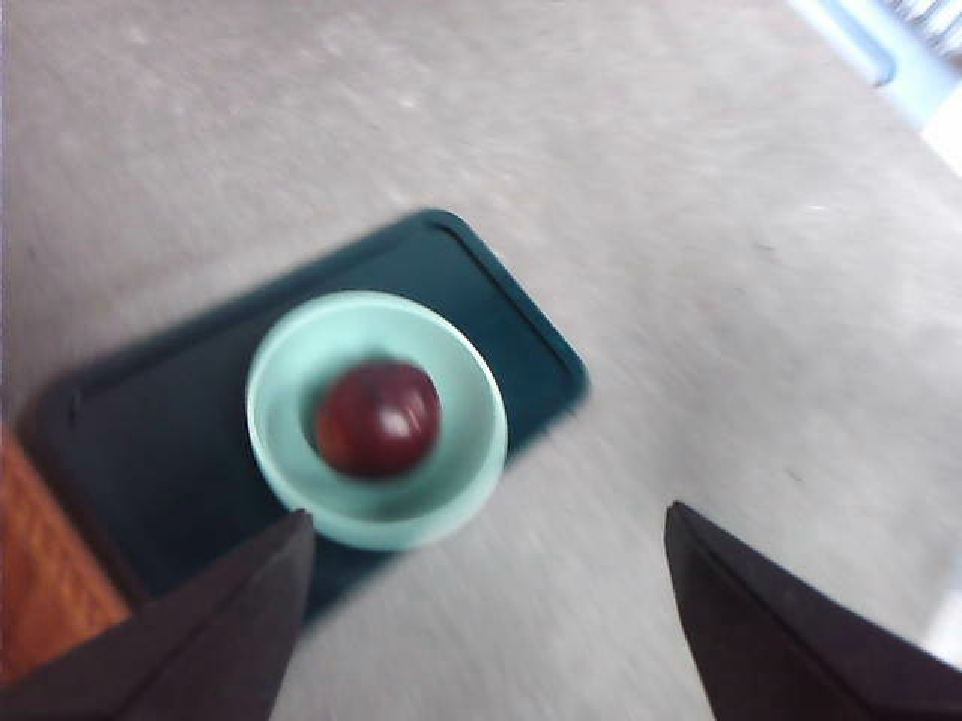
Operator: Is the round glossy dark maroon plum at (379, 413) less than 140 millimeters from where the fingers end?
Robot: no
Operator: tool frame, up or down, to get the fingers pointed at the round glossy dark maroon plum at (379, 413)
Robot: It's down in the gripper's frame.
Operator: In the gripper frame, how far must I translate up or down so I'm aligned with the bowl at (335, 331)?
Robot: Move 37 millimeters down.
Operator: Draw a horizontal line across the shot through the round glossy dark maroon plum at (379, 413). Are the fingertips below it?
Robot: Yes.
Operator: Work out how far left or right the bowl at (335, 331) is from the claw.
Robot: Approximately 81 millimeters to the left.
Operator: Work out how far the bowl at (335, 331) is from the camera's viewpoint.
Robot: Depth: 350 millimeters.
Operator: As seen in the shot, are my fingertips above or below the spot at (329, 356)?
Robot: The fingertips appear below the spot at (329, 356) in the shot.
